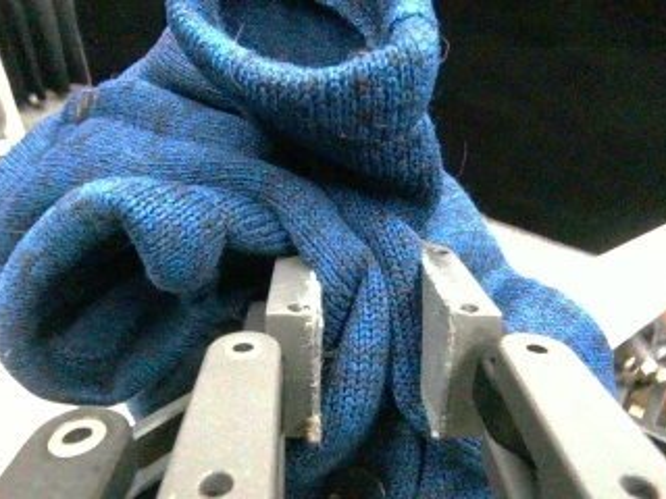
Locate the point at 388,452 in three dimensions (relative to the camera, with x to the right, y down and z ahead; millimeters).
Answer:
(12, 44, 98)

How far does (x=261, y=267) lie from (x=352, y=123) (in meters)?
0.040

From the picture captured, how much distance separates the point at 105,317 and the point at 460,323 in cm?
7.9

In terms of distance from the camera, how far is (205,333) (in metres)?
0.109

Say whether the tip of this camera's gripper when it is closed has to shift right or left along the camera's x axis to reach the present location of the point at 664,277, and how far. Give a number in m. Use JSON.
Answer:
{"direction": "right", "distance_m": 0.184}

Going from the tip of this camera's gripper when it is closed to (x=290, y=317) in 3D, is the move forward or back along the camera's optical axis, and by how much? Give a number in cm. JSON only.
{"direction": "back", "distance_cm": 3.6}

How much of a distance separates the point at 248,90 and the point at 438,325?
0.188ft

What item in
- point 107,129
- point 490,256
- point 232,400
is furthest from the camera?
point 490,256

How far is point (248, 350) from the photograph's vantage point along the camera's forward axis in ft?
0.242

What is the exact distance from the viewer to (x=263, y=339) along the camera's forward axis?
0.075m

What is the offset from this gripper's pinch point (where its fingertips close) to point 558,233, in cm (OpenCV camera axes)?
(41.2, -3.7, 73.2)

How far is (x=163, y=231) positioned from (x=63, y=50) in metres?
2.122

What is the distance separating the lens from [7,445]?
0.898 feet

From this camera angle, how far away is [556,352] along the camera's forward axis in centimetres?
7.3

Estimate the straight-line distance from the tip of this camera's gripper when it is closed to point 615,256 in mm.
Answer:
245

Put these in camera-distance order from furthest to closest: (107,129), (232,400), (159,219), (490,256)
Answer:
1. (490,256)
2. (107,129)
3. (159,219)
4. (232,400)

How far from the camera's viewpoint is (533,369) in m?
0.069

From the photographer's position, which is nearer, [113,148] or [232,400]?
[232,400]

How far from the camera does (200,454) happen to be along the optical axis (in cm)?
5.2

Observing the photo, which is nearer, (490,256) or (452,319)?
(452,319)

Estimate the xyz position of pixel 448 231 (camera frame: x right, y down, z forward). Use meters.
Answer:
(0.032, -0.005, 0.126)

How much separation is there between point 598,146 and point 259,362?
84.2 centimetres

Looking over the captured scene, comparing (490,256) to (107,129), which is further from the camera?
(490,256)

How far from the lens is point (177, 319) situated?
10.8cm

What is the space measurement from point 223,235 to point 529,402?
6.1 centimetres

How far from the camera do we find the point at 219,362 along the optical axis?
68 millimetres

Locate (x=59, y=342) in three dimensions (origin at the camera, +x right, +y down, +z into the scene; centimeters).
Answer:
(-6.0, 2.0, 9.8)
